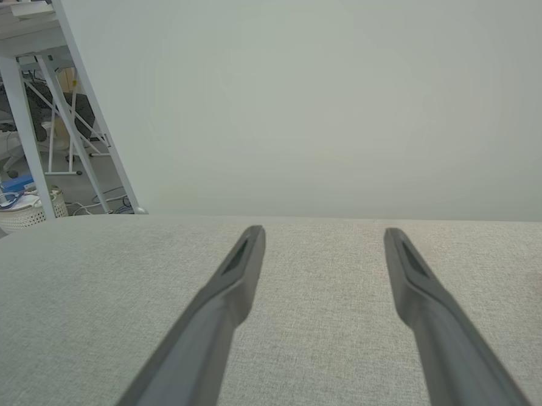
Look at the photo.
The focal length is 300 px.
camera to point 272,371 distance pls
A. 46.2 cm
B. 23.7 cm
B
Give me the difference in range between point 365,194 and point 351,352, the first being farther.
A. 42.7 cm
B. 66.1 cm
A
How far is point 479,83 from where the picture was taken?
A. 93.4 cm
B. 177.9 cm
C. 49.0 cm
C
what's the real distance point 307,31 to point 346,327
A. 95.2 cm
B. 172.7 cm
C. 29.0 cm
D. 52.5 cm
D
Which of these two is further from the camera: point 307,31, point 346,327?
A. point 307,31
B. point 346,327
A
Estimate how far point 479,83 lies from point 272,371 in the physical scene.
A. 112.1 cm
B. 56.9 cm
B
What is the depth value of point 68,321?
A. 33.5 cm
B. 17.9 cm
A
